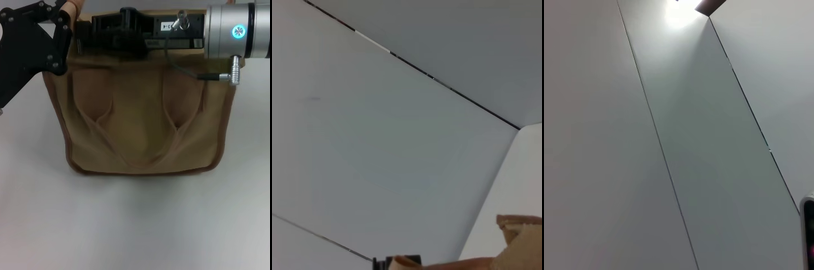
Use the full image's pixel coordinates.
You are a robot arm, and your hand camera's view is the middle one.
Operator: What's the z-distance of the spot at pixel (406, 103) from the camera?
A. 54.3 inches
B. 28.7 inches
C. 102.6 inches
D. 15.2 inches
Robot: B.
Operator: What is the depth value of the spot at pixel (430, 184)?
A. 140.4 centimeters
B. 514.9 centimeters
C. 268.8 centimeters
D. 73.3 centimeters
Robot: D.
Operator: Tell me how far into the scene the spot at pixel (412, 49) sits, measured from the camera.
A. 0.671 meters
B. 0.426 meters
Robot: A.
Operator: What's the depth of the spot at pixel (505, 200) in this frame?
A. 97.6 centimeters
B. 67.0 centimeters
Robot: B.
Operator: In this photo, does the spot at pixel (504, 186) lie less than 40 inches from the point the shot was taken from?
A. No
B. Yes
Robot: B.
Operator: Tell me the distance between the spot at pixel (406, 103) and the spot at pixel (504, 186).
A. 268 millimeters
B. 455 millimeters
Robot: A.
